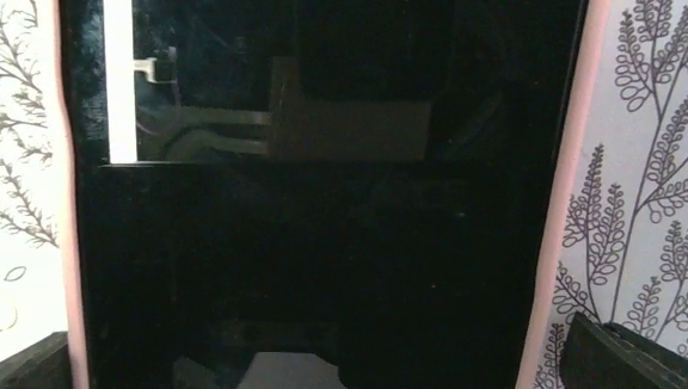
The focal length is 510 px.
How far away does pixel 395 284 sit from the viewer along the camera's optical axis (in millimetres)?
89

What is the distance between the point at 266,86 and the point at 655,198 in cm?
6.8

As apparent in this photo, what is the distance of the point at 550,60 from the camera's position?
0.078 meters

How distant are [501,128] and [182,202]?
53 mm

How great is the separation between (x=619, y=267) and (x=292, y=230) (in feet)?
0.191

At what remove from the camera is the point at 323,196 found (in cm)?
8.4

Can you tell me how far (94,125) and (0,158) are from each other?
0.020 meters

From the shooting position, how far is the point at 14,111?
0.082 meters

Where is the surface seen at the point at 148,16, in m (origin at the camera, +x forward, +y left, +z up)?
(0.075, 0.030, 0.027)

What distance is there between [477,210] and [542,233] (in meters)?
0.012

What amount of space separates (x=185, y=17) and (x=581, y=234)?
75 millimetres

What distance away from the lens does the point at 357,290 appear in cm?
8.9

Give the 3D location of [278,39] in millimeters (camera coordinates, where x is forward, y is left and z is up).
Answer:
(76, 10, 23)

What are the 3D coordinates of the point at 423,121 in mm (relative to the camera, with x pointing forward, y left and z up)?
(80, -12, 12)

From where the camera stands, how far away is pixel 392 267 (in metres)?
0.088

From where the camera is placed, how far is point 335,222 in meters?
0.085

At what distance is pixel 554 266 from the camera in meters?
0.089

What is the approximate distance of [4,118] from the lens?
0.272ft
